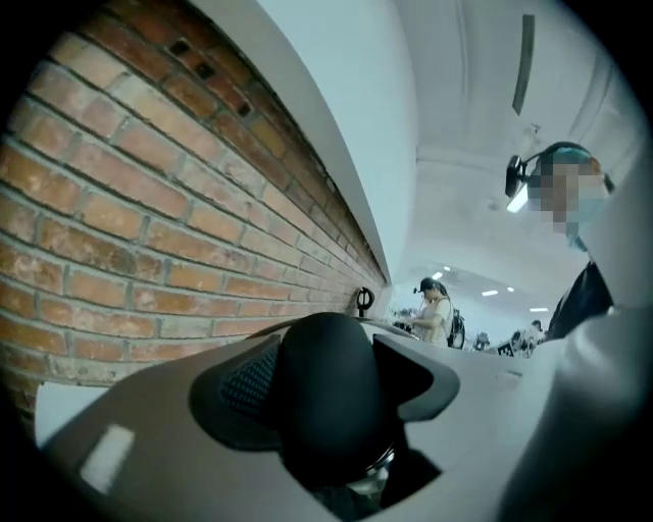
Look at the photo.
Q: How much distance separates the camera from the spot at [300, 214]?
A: ~454 mm
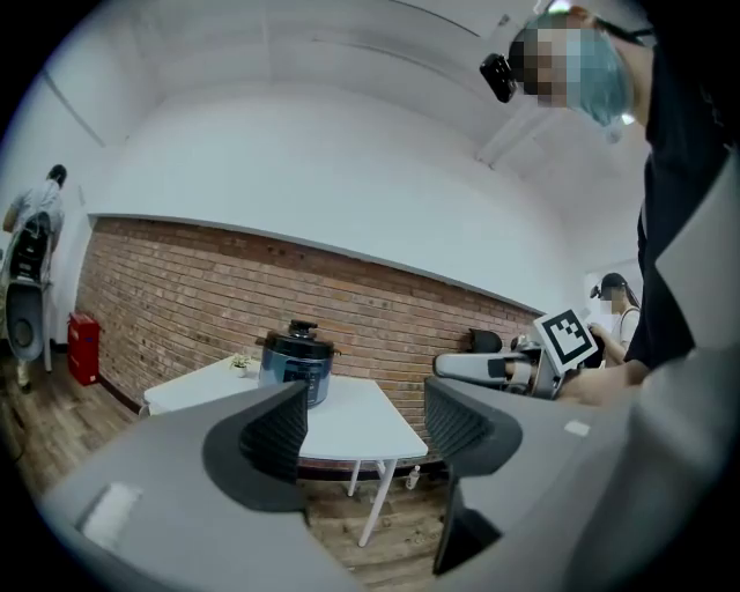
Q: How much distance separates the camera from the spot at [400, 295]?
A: ~1066 mm
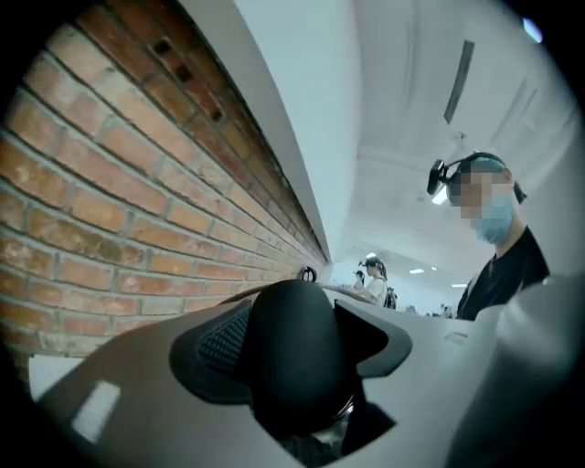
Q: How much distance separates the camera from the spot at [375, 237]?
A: ~2406 mm
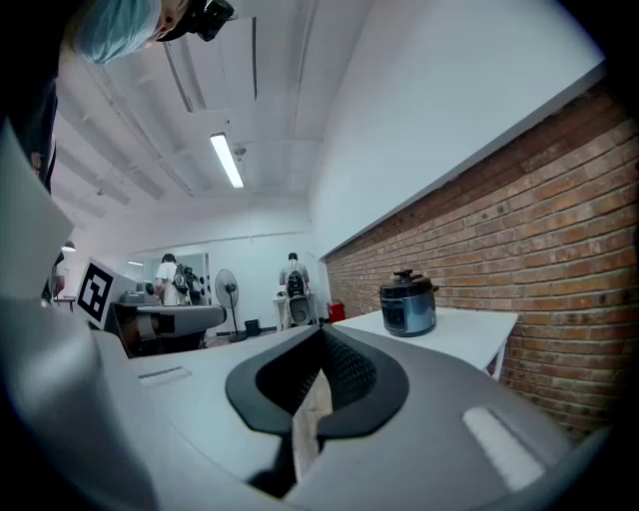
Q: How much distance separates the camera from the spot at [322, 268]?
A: ~3334 mm
